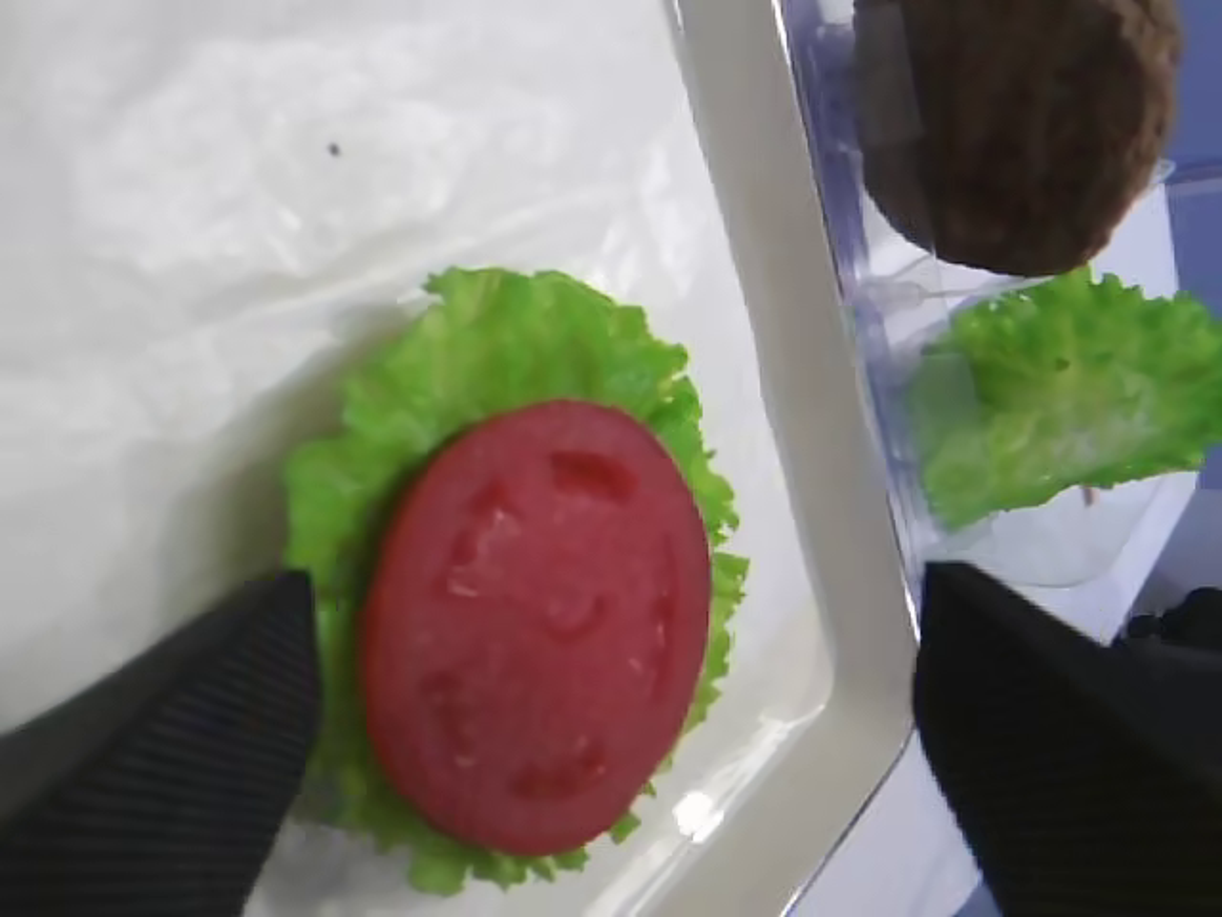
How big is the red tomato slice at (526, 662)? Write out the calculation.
Physical size: about 8.1 cm
Endpoints: (477, 843), (596, 406)
Size in pixels = sqrt((596 - 477)^2 + (843 - 406)^2) = 453 px
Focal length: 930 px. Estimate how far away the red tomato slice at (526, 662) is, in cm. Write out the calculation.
Distance = focal length * physical size / size in pixels = 930 * 8.1 / 453 = 16.6 cm
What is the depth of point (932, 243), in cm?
29.3
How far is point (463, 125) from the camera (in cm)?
19.5
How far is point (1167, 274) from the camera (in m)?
0.594
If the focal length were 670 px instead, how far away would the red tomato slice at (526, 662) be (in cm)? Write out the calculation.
Distance = focal length * physical size / size in pixels = 670 * 8.1 / 453 = 12.0 cm
